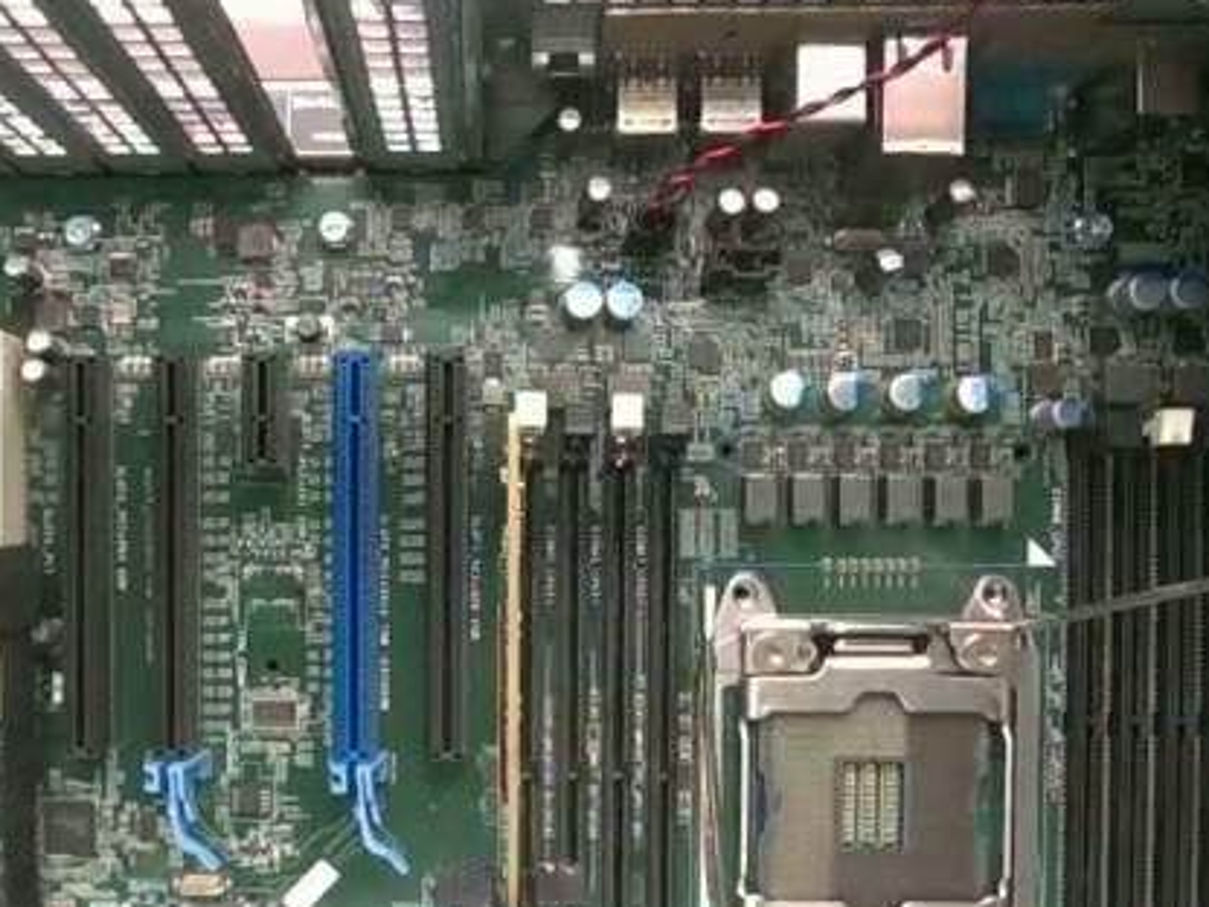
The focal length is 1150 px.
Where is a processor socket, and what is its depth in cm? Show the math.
Location: (890, 818)
Opposite edges: (738, 802), (1034, 799)
Span in the image = sqrt((1034 - 738)**2 + (802 - 799)**2) = 296 px
Real span ~ 6.7 cm
Depth = focal length * real span / span in the image = 1150 * 6.7 / 296 = 26.0 cm
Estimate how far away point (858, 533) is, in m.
0.260
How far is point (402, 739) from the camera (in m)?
0.264
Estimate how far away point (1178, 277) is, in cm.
25.3
